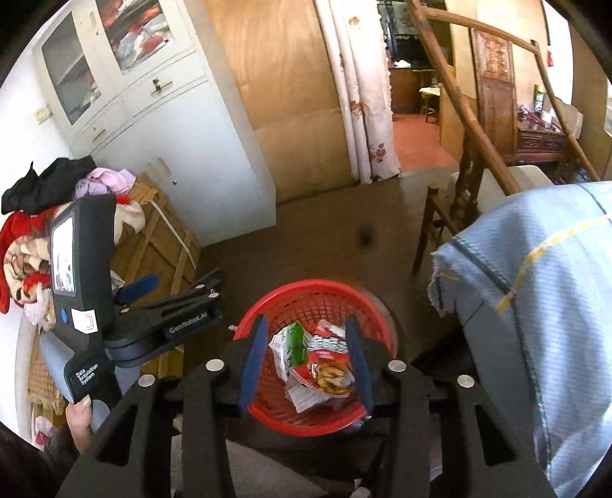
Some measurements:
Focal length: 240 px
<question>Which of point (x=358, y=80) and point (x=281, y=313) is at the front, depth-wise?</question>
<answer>Measured from the camera, the closer of point (x=358, y=80) and point (x=281, y=313) is point (x=281, y=313).</answer>
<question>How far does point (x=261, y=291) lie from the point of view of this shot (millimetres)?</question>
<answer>The distance between the lens and point (x=261, y=291) is 1034 mm.</answer>
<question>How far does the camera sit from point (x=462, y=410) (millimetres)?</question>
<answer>In camera coordinates, point (x=462, y=410) has a depth of 46 mm.</answer>
